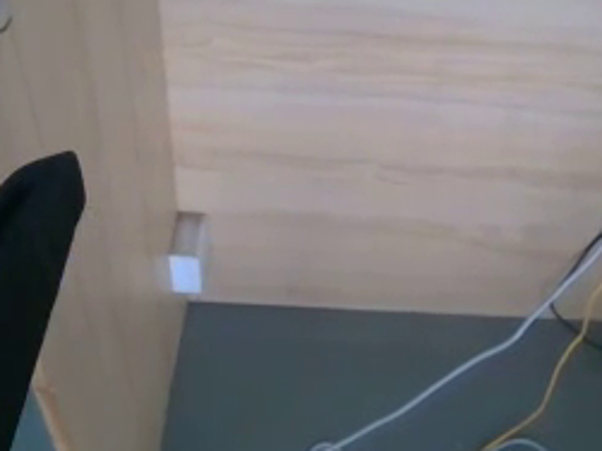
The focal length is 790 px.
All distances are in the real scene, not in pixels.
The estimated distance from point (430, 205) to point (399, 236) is 7.2 centimetres.
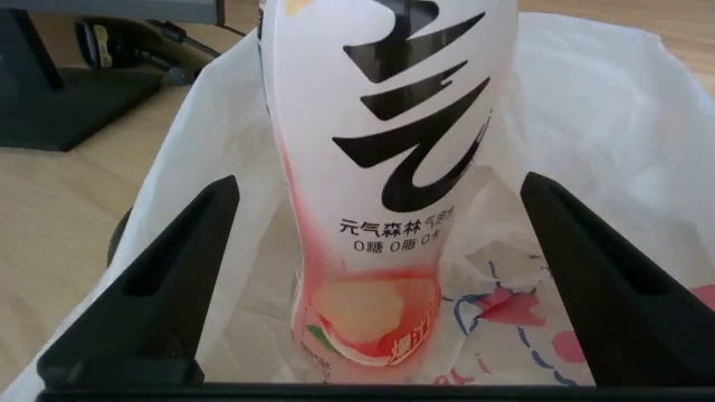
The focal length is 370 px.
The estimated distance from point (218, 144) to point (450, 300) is 14.4 centimetres.
